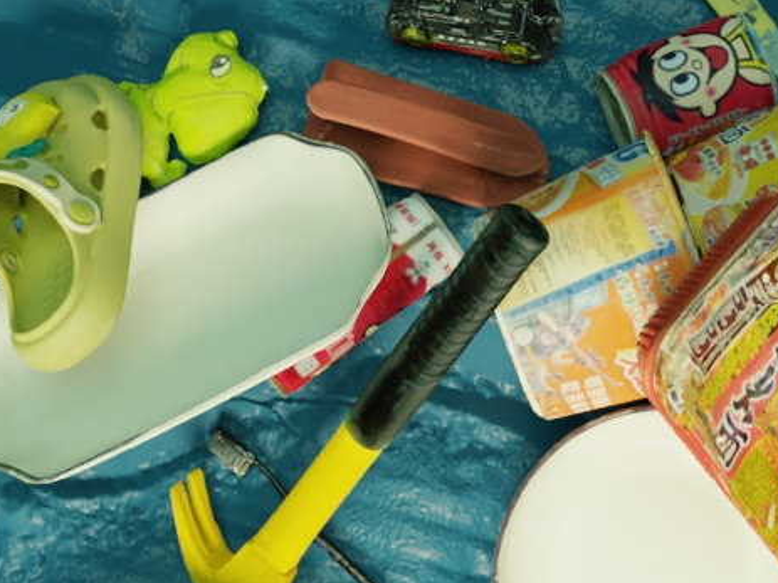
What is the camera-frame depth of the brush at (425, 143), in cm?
90.6
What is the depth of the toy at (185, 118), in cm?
91.8
